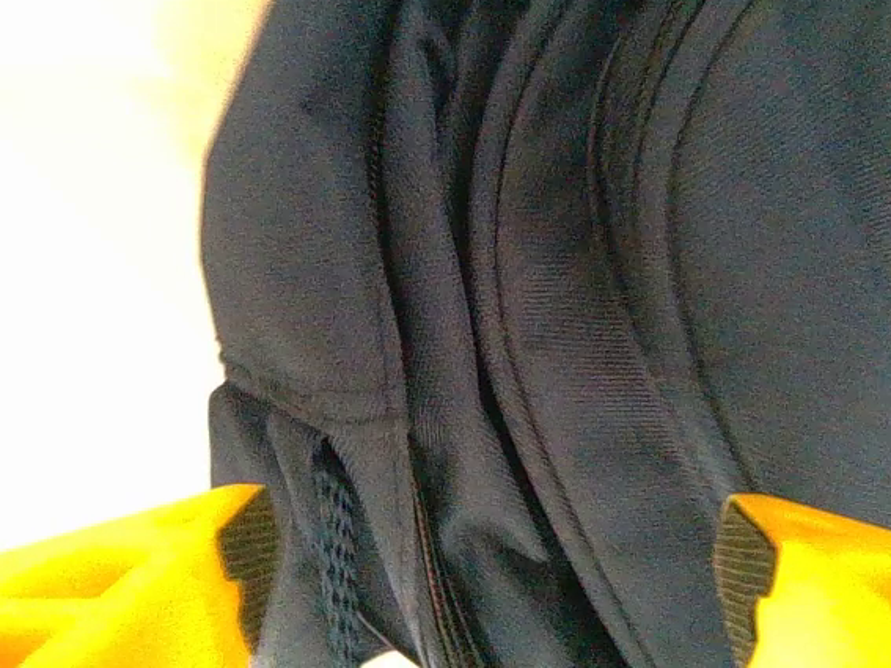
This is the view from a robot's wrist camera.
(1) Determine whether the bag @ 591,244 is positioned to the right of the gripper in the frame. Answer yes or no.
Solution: Yes.
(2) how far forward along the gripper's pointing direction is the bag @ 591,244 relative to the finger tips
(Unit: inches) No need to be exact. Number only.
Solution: 3
